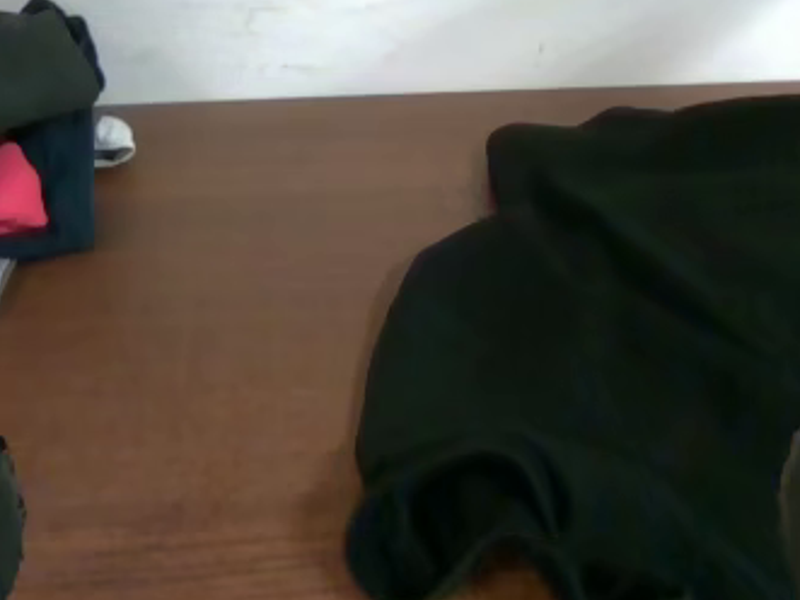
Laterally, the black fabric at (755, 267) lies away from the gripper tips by 18.1 centimetres to the right.
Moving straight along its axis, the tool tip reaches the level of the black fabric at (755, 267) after 28.1 centimetres.
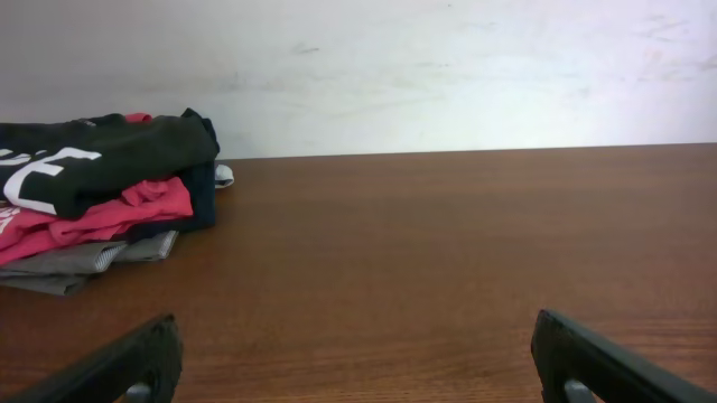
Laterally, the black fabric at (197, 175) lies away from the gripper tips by 20.2 centimetres to the left.
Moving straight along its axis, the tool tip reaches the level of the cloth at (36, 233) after 22.0 centimetres.
